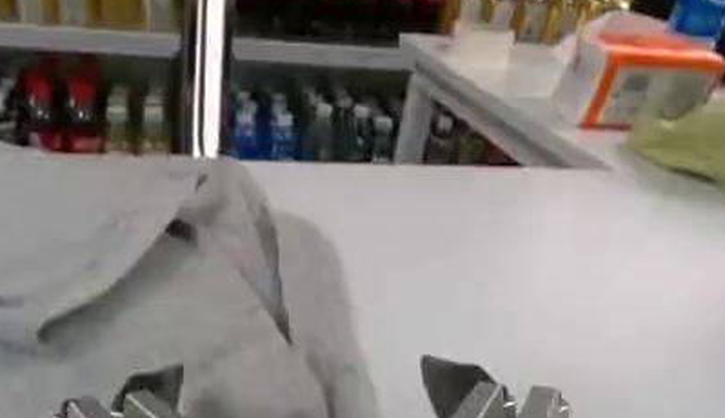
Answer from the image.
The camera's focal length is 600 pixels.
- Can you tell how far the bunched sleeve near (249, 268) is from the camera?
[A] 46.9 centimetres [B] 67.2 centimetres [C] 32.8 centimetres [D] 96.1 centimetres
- [C] 32.8 centimetres
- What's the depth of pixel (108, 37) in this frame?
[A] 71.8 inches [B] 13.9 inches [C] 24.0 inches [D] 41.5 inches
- [D] 41.5 inches
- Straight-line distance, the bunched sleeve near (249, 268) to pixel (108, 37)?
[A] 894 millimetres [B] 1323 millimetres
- [A] 894 millimetres
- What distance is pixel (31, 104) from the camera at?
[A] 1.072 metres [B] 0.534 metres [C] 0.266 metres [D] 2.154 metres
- [A] 1.072 metres
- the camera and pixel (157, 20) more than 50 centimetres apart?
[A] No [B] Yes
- [B] Yes
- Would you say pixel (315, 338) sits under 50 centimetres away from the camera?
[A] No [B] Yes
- [B] Yes
